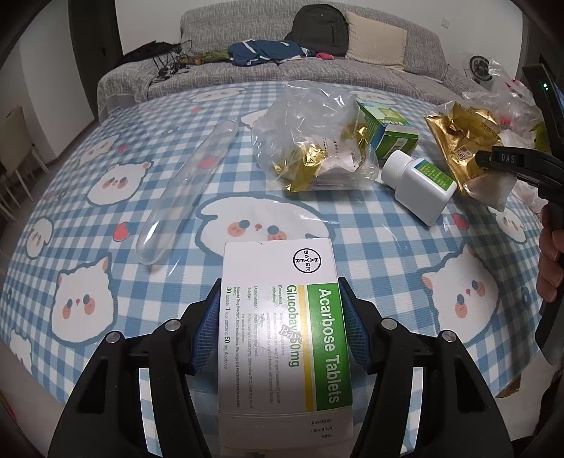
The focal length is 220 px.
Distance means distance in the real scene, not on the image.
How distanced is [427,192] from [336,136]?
0.298 ft

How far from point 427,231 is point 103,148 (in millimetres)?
496

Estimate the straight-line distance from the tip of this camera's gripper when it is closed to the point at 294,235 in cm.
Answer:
4.7

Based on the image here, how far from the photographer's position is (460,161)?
0.188 metres

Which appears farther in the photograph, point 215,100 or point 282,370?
point 215,100

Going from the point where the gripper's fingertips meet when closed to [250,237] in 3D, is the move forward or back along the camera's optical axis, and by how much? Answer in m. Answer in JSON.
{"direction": "forward", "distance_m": 0.032}

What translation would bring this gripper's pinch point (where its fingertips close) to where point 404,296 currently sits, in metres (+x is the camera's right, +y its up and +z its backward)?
(0.089, -0.012, -0.002)

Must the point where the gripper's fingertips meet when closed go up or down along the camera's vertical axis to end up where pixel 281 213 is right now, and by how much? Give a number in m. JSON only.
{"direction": "up", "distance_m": 0.049}

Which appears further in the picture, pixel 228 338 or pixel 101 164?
pixel 101 164

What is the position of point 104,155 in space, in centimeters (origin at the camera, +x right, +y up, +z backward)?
(-29.6, 12.9, -26.0)

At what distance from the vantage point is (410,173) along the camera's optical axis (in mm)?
155

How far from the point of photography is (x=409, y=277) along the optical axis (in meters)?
0.140

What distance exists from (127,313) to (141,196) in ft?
0.407

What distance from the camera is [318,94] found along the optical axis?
0.159 m

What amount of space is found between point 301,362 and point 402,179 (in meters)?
0.164

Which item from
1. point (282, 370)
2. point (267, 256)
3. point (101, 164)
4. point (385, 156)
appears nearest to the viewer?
point (282, 370)

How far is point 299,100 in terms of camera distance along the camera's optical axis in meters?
0.163

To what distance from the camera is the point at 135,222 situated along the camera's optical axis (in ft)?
0.566

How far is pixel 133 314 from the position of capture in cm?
12.3

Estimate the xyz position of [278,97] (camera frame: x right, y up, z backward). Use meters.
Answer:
(-0.001, 0.121, -0.170)

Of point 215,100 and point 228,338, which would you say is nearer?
point 228,338

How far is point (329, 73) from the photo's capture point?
27.48 inches

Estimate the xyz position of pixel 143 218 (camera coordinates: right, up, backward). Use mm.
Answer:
(-128, 12, -175)

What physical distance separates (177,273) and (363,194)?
0.567ft

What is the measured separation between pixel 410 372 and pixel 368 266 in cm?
10.3

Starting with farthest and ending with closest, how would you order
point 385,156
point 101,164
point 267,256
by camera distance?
point 101,164, point 385,156, point 267,256

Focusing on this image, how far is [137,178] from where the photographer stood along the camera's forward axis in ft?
0.695
